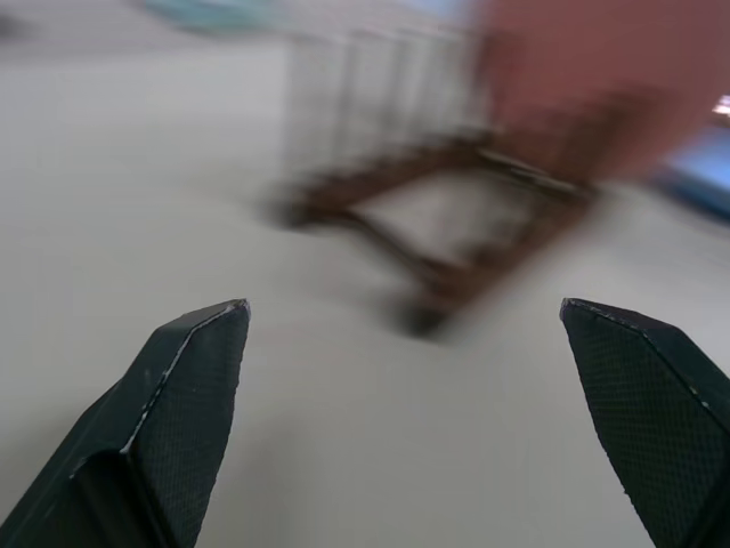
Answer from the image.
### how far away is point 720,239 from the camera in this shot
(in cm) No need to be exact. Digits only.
34

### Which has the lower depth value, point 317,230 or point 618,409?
point 618,409

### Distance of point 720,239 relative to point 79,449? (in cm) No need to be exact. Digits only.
42

